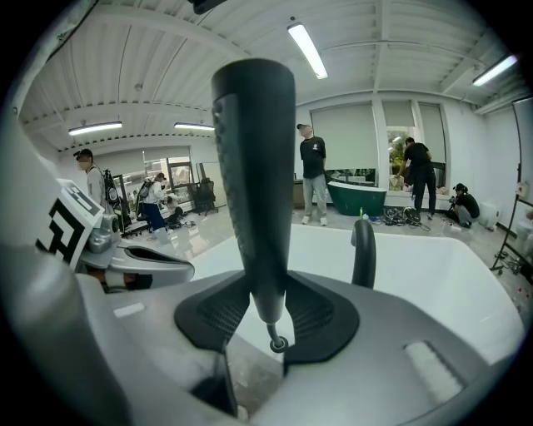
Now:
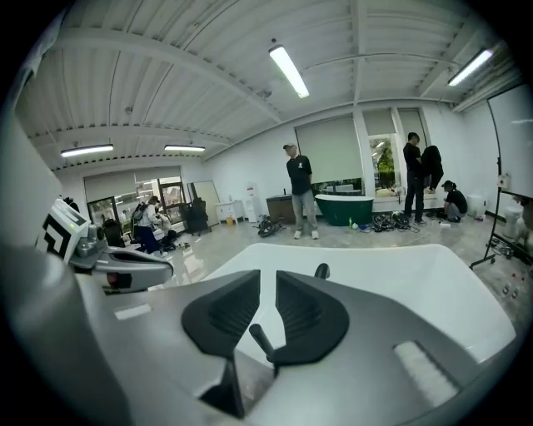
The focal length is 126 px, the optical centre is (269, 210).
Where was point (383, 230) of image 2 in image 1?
[394, 223]
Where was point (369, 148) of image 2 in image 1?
[386, 139]
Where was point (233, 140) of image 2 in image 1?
hidden
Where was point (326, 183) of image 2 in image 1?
[338, 172]
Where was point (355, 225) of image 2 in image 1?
[365, 216]
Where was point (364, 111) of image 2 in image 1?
[383, 101]
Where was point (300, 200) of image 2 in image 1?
[311, 185]
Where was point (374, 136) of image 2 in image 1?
[392, 128]
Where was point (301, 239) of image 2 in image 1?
[308, 224]
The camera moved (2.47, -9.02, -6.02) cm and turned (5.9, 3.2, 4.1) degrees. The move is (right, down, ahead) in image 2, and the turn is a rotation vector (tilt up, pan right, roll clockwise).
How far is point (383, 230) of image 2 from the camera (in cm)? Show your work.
In image 1: (394, 223)
Lens distortion: too large to triangulate
Depth by eye ≈ 172.1 cm
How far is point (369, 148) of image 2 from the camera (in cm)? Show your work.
In image 1: (386, 139)
Lens distortion: too large to triangulate
Depth by eye ≈ 220.9 cm
